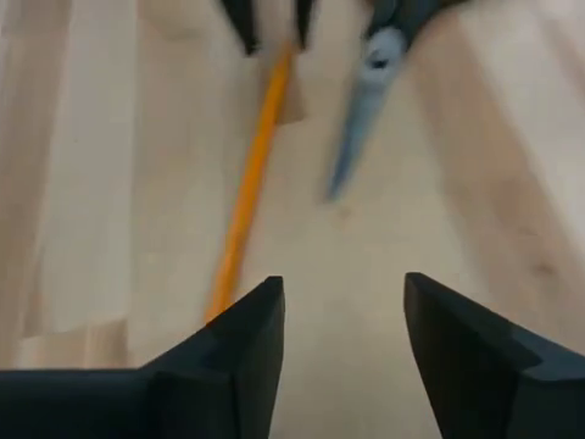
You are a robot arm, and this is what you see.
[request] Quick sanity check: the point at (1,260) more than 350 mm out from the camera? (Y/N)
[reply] N
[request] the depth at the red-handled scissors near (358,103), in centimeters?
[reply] The camera is 16.8 cm from the red-handled scissors near (358,103).
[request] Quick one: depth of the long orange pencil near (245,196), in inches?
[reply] 6.3 in from the camera.
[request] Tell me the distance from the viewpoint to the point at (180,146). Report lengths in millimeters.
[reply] That's 176 mm.
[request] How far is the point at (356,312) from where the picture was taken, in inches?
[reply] 5.3 in from the camera.
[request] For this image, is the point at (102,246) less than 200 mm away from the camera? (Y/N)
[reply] Y
